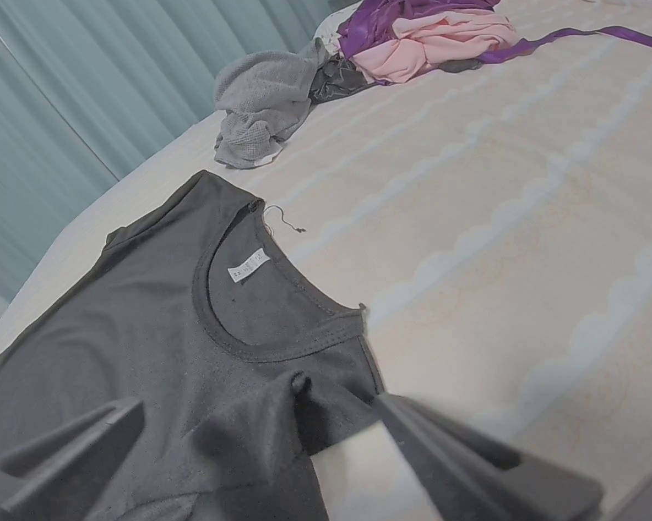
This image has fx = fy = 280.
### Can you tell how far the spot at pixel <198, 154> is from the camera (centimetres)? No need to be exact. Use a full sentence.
Relative to the camera, the spot at pixel <198, 154> sits at a depth of 56 cm.

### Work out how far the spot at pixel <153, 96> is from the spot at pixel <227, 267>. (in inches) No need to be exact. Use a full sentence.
As the crow flies, the spot at pixel <153, 96> to the spot at pixel <227, 267> is 59 in.

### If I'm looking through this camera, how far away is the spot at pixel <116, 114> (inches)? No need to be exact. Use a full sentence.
Along the camera's viewing axis, the spot at pixel <116, 114> is 44 in out.

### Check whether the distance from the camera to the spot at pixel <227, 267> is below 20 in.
Yep.

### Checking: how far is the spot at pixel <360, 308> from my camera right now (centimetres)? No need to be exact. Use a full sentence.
The distance between the lens and the spot at pixel <360, 308> is 15 cm.

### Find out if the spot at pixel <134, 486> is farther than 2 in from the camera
Yep.

